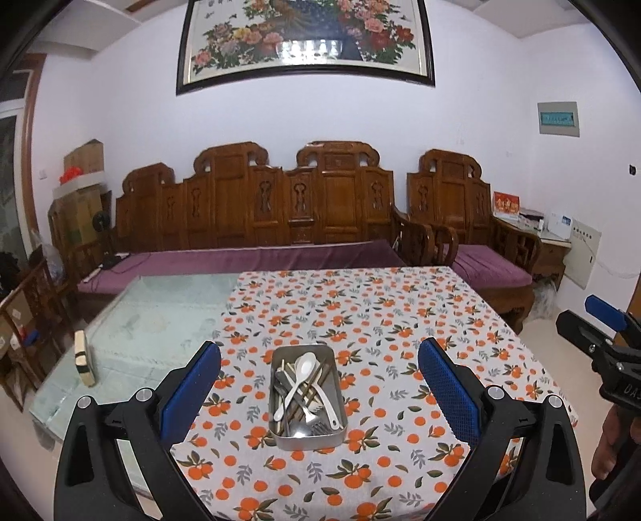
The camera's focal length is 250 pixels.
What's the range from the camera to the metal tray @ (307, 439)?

0.31 metres

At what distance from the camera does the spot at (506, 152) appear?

1.37 metres

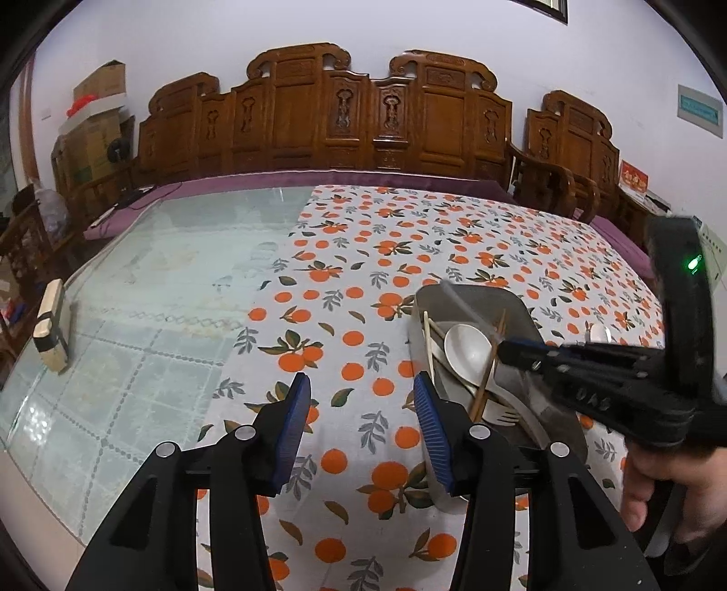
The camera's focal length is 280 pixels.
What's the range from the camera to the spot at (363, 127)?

1.10 metres

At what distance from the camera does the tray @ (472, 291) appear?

0.28 metres

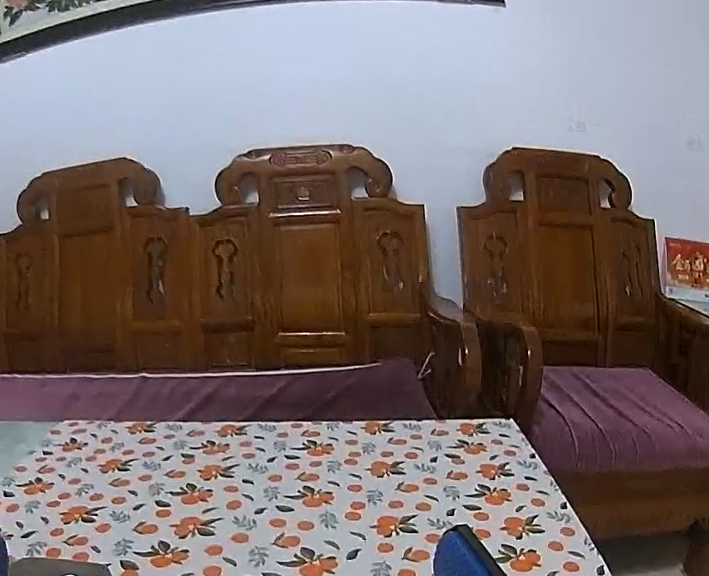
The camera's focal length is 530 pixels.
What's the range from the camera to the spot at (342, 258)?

1.56 metres

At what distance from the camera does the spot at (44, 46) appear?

1.48 metres

